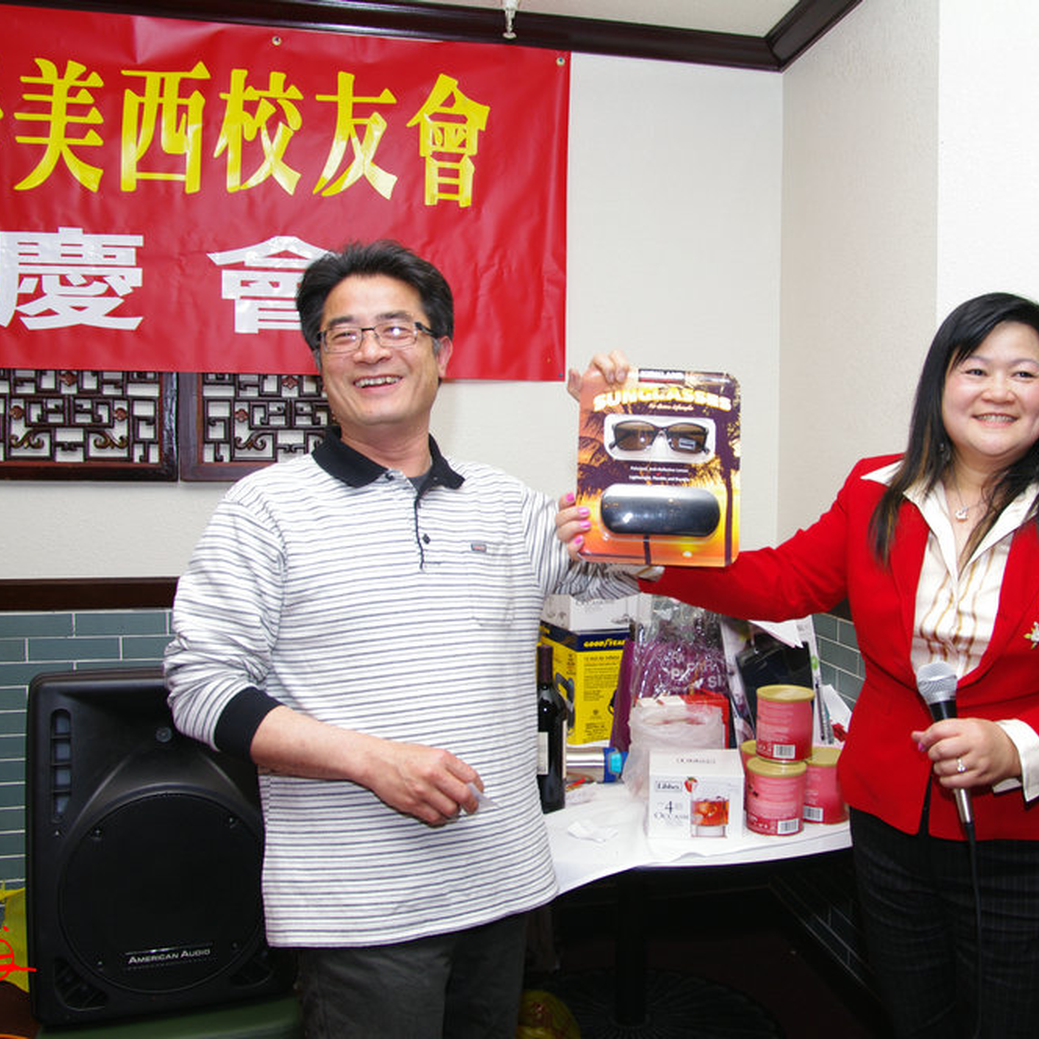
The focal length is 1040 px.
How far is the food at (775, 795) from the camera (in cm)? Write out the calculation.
Endpoints: (772, 760), (772, 835)
Actual size ≈ 13.4 cm
Size in pixels = 835 - 760 = 75 px
Distance = focal length · actual size / size in pixels = 1040 · 13.4 / 75 = 185.8 cm
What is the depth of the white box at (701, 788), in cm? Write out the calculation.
Endpoints: (647, 794), (744, 794)
Actual size ≈ 17.6 cm
Size in pixels = 744 - 647 = 97 px
Distance = focal length · actual size / size in pixels = 1040 · 17.6 / 97 = 188.7 cm
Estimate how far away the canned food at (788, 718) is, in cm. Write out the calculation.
Endpoints: (784, 684), (784, 761)
Actual size ≈ 13.8 cm
Size in pixels = 761 - 684 = 77 px
Distance = focal length · actual size / size in pixels = 1040 · 13.8 / 77 = 186.4 cm
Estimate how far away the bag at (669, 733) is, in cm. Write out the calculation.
Endpoints: (629, 745), (727, 745)
Actual size ≈ 19.4 cm
Size in pixels = 727 - 629 = 98 px
Distance = focal length · actual size / size in pixels = 1040 · 19.4 / 98 = 205.9 cm
